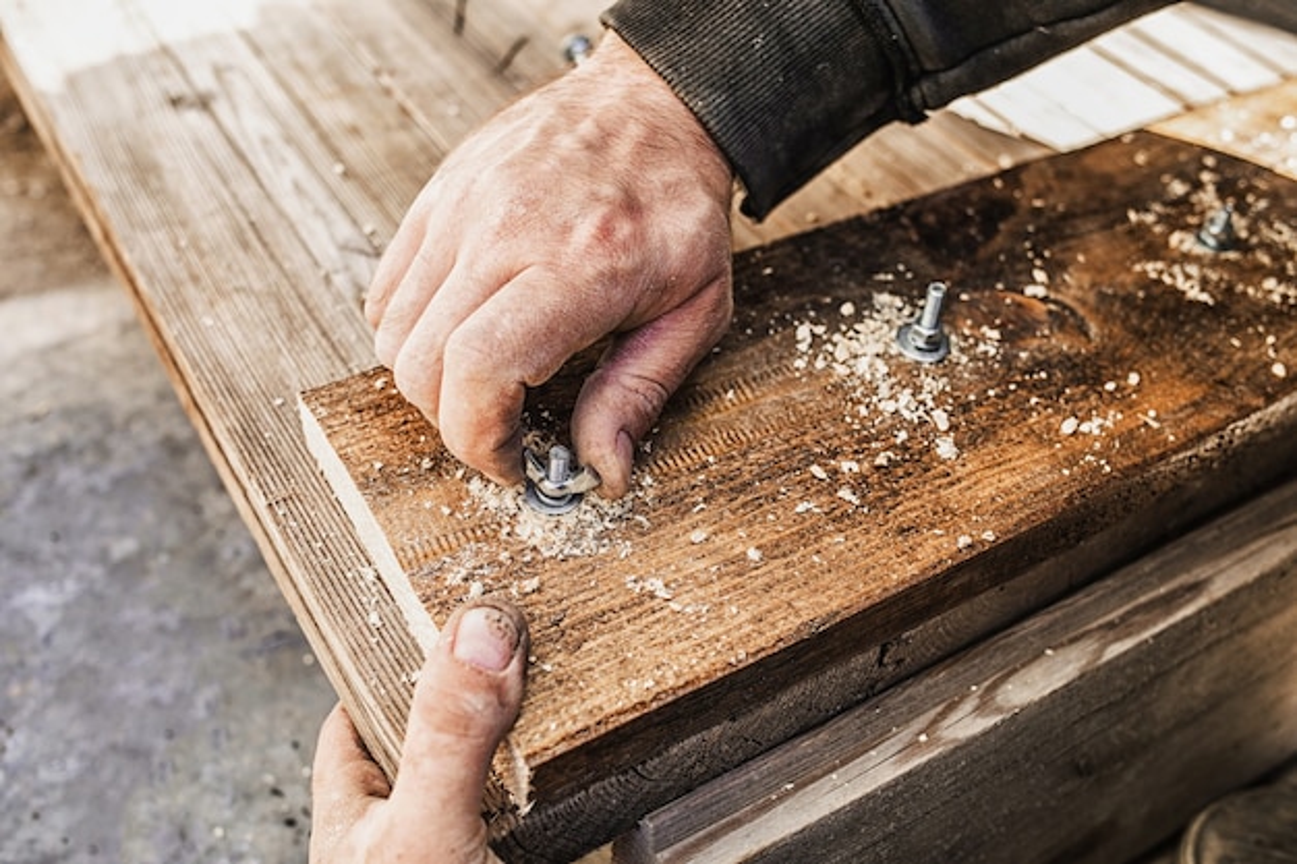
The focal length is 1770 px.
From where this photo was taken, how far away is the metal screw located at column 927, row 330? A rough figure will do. Close to 61 cm.
